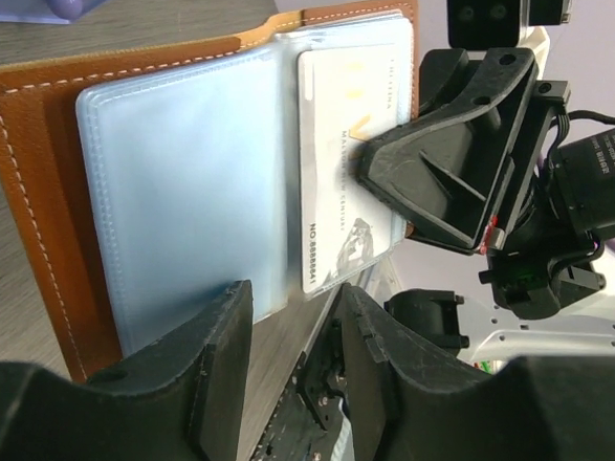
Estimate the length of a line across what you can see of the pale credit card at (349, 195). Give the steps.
True span ≈ 8.6 cm
Edge pixels: (348, 49), (351, 275)
Span in pixels = √((351 − 348)² + (275 − 49)²) = 226 px
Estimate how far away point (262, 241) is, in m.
0.15
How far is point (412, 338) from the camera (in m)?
0.09
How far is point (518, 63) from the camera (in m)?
0.21
